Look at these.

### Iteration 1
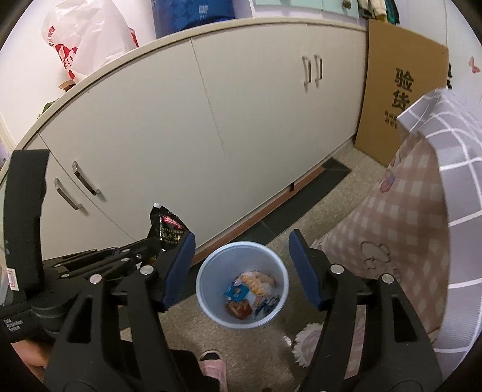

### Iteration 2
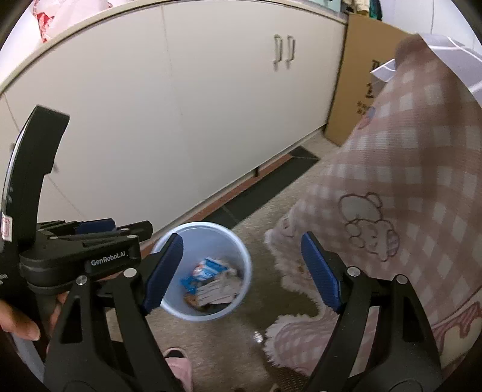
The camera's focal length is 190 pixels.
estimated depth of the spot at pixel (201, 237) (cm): 50.8
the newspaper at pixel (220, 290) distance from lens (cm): 50.3
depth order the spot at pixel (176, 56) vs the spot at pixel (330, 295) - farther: spot at pixel (176, 56)
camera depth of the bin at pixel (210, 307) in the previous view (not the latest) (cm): 43.4
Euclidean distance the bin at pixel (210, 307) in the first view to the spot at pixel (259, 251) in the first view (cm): 21.8
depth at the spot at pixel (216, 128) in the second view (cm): 55.2
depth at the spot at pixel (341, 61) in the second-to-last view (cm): 56.9
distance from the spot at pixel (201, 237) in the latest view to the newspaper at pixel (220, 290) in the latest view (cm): 17.7
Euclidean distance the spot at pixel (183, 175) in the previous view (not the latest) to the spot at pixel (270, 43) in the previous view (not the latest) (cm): 43.8
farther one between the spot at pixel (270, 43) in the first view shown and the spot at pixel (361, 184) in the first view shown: spot at pixel (361, 184) in the first view shown
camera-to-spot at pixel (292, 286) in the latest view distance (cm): 40.1
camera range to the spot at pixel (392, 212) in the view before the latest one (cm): 13.0
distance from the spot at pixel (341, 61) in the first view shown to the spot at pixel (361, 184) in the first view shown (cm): 64.2
